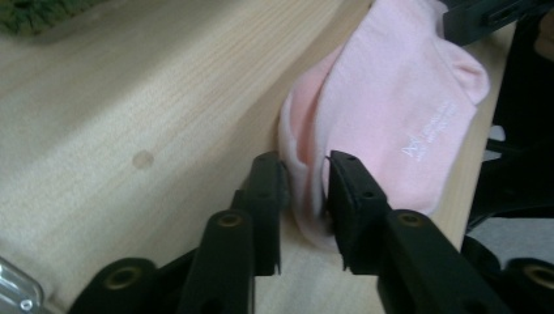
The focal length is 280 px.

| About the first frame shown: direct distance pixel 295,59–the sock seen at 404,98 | 6 centimeters |
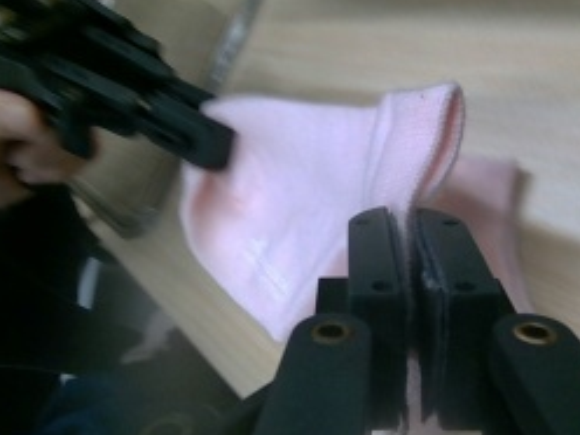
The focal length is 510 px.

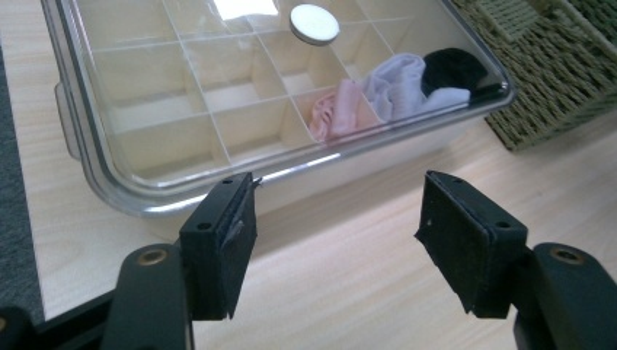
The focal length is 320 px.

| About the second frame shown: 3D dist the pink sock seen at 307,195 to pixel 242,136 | 5 centimeters |
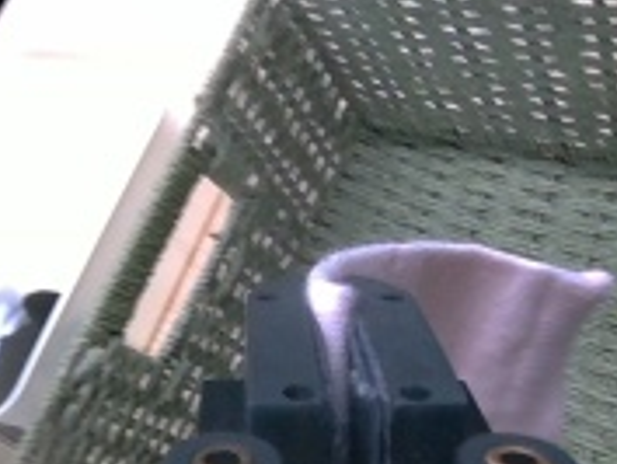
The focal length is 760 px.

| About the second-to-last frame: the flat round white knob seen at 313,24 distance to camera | 22 centimeters |
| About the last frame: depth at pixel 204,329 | 34 centimeters |
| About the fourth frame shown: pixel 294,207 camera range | 38 centimeters |
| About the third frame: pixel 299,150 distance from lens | 17 centimeters |
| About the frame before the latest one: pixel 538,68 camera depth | 29 centimeters |
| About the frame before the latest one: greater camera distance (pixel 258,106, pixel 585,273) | pixel 258,106 |
